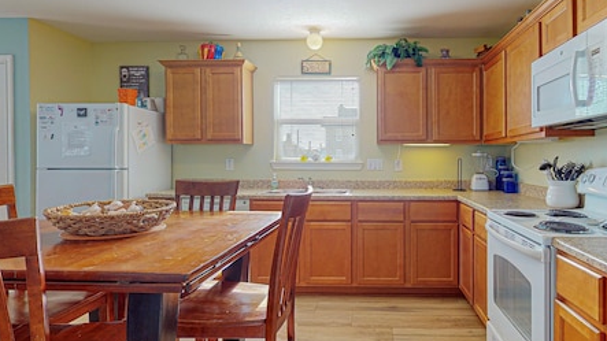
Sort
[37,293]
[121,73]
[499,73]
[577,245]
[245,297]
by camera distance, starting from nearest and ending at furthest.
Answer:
[37,293] → [577,245] → [245,297] → [499,73] → [121,73]

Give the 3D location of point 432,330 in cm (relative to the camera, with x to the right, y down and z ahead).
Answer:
(89, 110, 272)

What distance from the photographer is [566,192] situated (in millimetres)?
2415

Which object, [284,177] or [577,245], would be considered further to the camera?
[284,177]

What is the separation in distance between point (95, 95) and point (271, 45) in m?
1.92

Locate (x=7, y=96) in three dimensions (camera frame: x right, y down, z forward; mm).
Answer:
(-2595, -658, 3911)

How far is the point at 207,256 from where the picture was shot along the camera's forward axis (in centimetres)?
133

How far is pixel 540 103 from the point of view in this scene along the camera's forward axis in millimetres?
2259

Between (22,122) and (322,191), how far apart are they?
108 inches

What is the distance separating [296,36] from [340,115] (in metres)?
0.88

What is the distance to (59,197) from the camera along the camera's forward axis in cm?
364

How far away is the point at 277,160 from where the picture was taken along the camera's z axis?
4194mm

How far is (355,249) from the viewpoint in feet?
11.3

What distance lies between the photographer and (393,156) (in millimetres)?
4018

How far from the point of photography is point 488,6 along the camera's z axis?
3101mm

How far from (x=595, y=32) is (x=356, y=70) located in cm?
254

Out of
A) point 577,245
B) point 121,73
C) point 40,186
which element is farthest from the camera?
point 121,73

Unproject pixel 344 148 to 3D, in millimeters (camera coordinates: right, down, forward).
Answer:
(435, -224, 4124)

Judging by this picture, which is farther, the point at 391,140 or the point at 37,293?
the point at 391,140

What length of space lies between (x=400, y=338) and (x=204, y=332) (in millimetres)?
1522

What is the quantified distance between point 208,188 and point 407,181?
214 cm

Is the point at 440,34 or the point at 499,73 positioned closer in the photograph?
the point at 499,73

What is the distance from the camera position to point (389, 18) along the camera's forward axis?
3.43m
